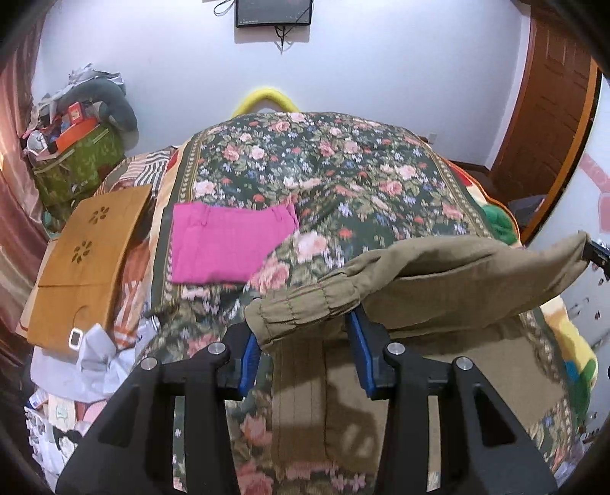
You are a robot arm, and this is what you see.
the point at 490,140 depth beyond the folded pink garment at 225,244 ... 119.4 cm
the folded pink garment at 225,244 → the floral quilt at 328,171 length ... 32.0 cm
distance camera to the floral quilt at 328,171 ... 57.4 cm
the point at 429,70 depth from viewpoint ... 111.5 cm
